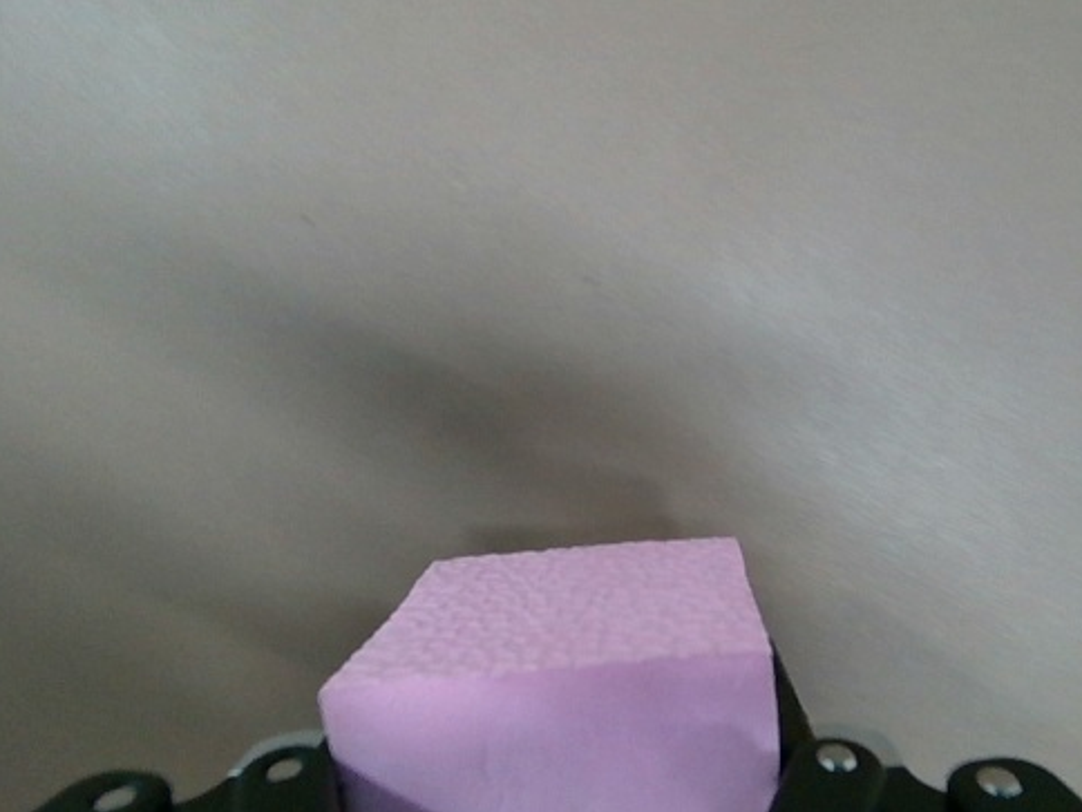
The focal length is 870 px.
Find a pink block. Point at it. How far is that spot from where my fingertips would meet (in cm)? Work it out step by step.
Where the fingertips would meet: at (585, 674), depth ≈ 16.4 cm
Pink block: at (555, 723), depth ≈ 11.2 cm
Ahead = object depth − fingertip depth = 11.2 − 16.4 = -5.2 cm
Right of the fingertips ≈ -0.1 cm
Down from the fingertips ≈ -1.3 cm
Straight-line distance = √(ahead² + right² + down²) = √((-5.2)² + (-0.1)² + (-1.3)²) = 5.4 cm
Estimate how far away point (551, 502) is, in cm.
21.2
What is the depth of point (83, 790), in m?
0.104
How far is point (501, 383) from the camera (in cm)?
21.4
